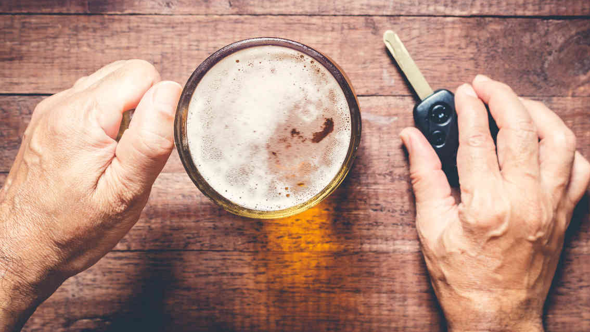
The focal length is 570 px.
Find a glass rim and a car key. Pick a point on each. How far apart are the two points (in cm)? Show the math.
Glass rim: at (183, 118), depth ~ 27.4 cm
Car key: at (432, 110), depth ~ 32.4 cm
Difference in the image plane ~ 12.9 cm
Depth difference = 32.4 - 27.4 = 5.0 cm
Straight-line distance = sqrt(difference in the image plane**2 + depth difference**2) = sqrt(12.9**2 + 5.0**2) = 13.8 cm
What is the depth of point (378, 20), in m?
0.33
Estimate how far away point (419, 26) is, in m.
0.33
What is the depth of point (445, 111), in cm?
32.4
